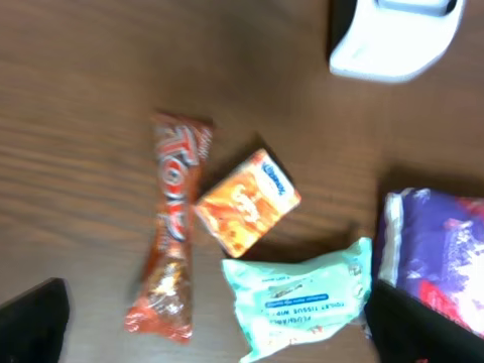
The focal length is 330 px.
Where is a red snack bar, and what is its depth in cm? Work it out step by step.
Pixel: (159, 314)
Opposite edges: (157, 333), (187, 118)
Span in pixels = √((187 - 157)² + (333 - 118)²) = 217 px
True span ≈ 17.0 cm
Distance = focal length · true span / span in pixels = 330 · 17.0 / 217 = 25.9 cm
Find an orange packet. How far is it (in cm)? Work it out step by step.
Pixel: (254, 197)
Opposite edges: (212, 234), (283, 173)
Span in pixels = √((283 - 212)² + (234 - 173)²) = 94 px
True span ≈ 7.4 cm
Distance = focal length · true span / span in pixels = 330 · 7.4 / 94 = 26.0 cm
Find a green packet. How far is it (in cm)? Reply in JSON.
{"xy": [298, 298], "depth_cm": 24.6}
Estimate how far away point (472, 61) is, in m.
0.330
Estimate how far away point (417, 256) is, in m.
0.246
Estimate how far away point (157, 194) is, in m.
0.275
